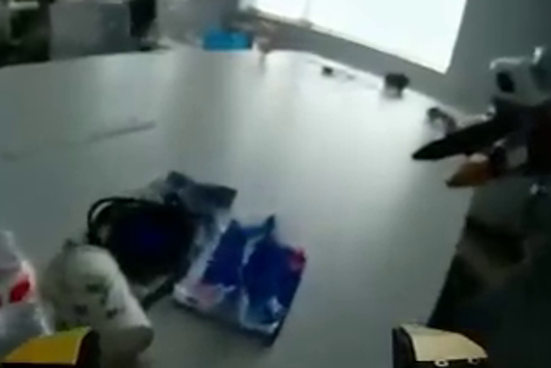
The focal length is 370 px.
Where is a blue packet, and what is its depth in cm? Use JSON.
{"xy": [244, 283], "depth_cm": 32.4}
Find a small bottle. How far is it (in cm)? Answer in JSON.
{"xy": [14, 314], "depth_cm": 21.7}
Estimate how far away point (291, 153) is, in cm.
69.4
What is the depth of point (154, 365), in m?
0.267
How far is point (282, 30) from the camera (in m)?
2.717
